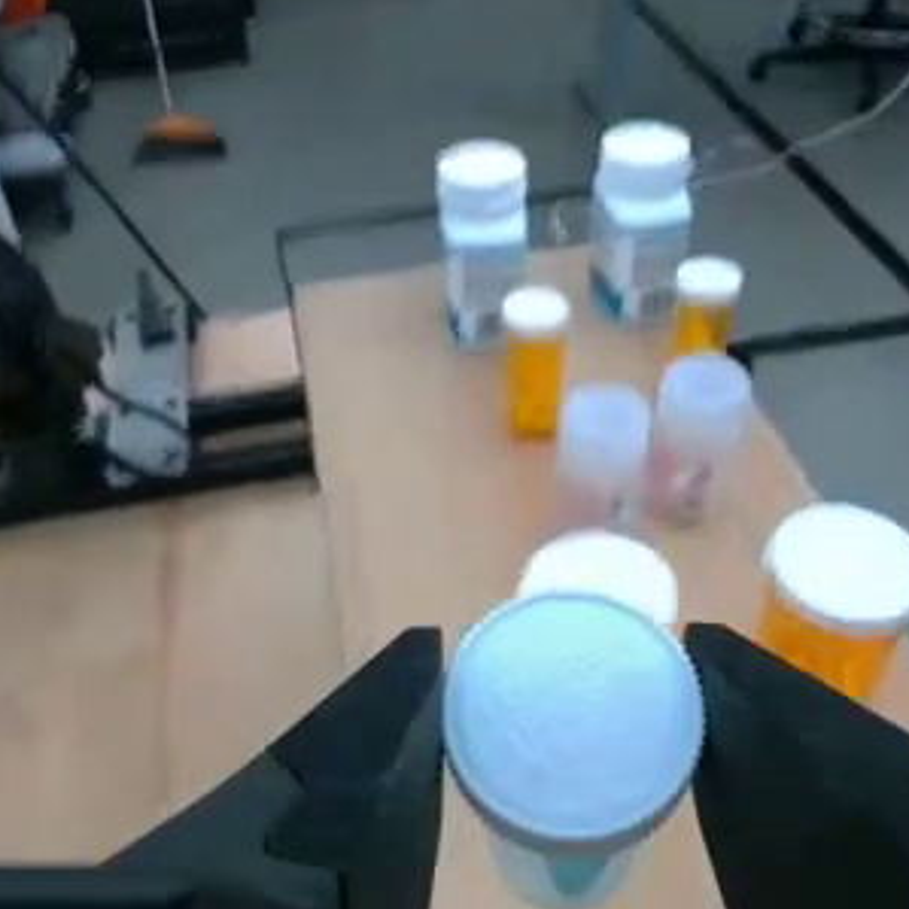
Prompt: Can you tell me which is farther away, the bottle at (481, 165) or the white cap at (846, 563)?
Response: The bottle

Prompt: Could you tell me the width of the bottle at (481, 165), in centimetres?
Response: 3.6 cm

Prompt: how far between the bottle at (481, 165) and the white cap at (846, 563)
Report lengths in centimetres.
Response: 24.1 cm

